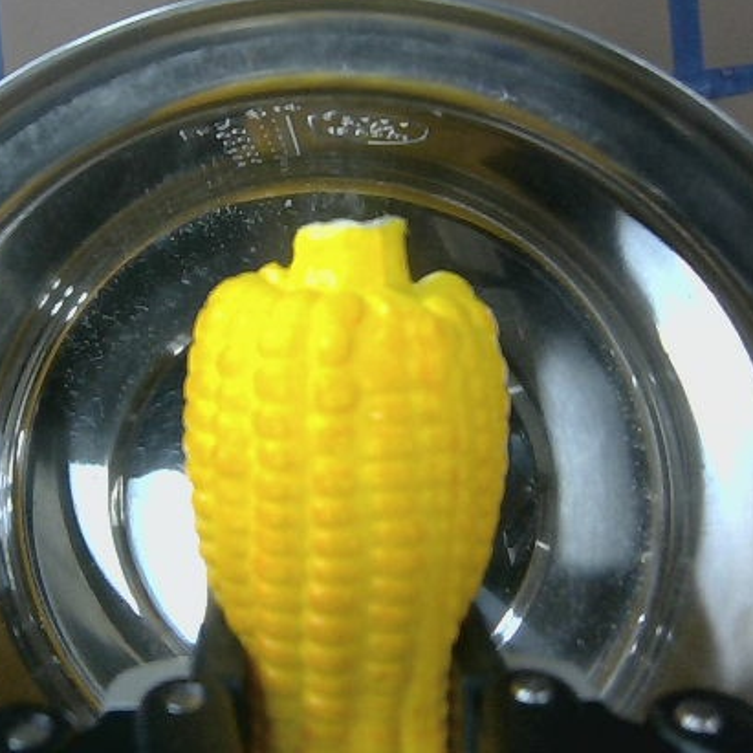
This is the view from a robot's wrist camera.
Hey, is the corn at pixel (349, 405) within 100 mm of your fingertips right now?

yes

